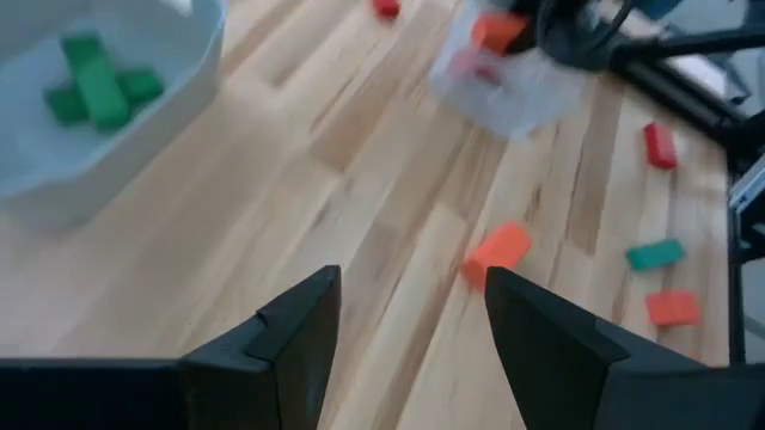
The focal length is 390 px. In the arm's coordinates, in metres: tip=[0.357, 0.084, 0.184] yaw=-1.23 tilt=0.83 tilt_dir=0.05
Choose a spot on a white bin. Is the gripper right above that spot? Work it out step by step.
White bin: at (49, 178)
Where the gripper would land: (316, 355)
Offset right in the picture: about -0.159 m
Offset up in the picture: about 0.075 m
Picture right, in the arm's axes = (cos(yaw), sin(yaw)) = (cos(-1.23), sin(-1.23)) = (0.334, -0.942)
Picture up, in the arm's axes = (-sin(yaw), cos(yaw)) = (0.942, 0.334)
Move = offset right * picture right + offset up * picture up = -0.159 * (0.334, -0.942) + 0.075 * (0.942, 0.334) = (0.018, 0.175) m
Goal = tip + move = (0.357, 0.084) + (0.018, 0.175) = (0.375, 0.259) m
Distance to move = sqrt(0.018^2 + 0.175^2) = 0.176 m
Lined up (within 0.02 m)? 0.176 >= 0.02, so no
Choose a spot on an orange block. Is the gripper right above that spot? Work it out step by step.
Orange block: at (506, 245)
Where the gripper would land: (316, 355)
Offset right in the picture: about 0.153 m
Offset up in the picture: about 0.092 m
Picture right, in the arm's axes = (cos(yaw), sin(yaw)) = (cos(-1.23), sin(-1.23)) = (0.334, -0.942)
Picture up, in the arm's axes = (-sin(yaw), cos(yaw)) = (0.942, 0.334)
Move = offset right * picture right + offset up * picture up = 0.153 * (0.334, -0.942) + 0.092 * (0.942, 0.334) = (0.138, -0.113) m
Goal = tip + move = (0.357, 0.084) + (0.138, -0.113) = (0.495, -0.029) m
Distance to move = sqrt(0.138^2 + (-0.113)^2) = 0.178 m
Lined up (within 0.02 m)? 0.178 >= 0.02, so no
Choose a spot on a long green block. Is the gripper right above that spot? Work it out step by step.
Long green block: at (652, 256)
Where the gripper would land: (316, 355)
Offset right in the picture: about 0.348 m
Offset up in the picture: about 0.109 m
Picture right, in the arm's axes = (cos(yaw), sin(yaw)) = (cos(-1.23), sin(-1.23)) = (0.334, -0.942)
Picture up, in the arm's axes = (-sin(yaw), cos(yaw)) = (0.942, 0.334)
Move = offset right * picture right + offset up * picture up = 0.348 * (0.334, -0.942) + 0.109 * (0.942, 0.334) = (0.219, -0.291) m
Goal = tip + move = (0.357, 0.084) + (0.219, -0.291) = (0.576, -0.207) m
Distance to move = sqrt(0.219^2 + (-0.291)^2) = 0.364 m
Lined up (within 0.02 m)? 0.364 >= 0.02, so no
